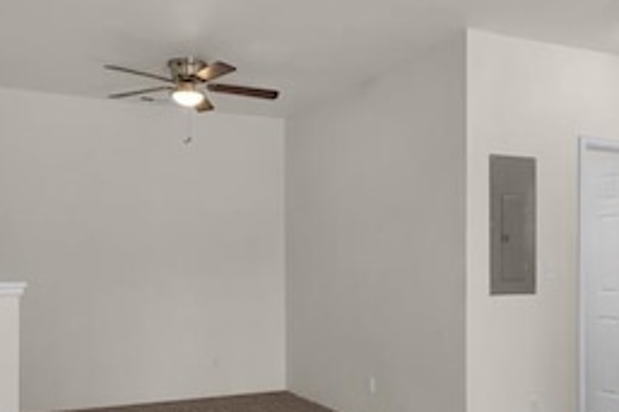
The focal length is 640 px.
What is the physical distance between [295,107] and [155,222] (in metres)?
1.74

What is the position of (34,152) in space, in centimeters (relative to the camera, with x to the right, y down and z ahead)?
(-241, -44, 562)

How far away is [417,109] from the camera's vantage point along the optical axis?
478cm

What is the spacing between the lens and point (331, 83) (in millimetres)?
5522

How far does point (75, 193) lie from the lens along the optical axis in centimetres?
577

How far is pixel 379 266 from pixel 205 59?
2063mm

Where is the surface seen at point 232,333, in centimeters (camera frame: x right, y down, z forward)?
(-79, 131, 636)

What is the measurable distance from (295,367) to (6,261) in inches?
113

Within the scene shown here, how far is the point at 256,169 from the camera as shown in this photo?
6.62 meters

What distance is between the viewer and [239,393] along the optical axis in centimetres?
629

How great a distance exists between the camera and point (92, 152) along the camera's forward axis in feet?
19.3

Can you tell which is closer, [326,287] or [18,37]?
[18,37]

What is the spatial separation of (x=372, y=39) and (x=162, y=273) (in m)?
3.01

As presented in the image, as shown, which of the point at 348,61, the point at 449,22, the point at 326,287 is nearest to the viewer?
the point at 449,22

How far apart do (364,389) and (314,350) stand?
0.92m

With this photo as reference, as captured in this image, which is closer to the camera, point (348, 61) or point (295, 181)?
point (348, 61)

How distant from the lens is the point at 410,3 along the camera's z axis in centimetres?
390

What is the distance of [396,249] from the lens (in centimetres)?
491

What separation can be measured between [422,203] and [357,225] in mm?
948

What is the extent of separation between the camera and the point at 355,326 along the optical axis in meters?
5.39

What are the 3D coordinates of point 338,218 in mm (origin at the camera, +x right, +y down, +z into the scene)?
(248, 132, 5757)

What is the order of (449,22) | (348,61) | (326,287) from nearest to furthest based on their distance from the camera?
(449,22), (348,61), (326,287)

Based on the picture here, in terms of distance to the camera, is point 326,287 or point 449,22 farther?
point 326,287
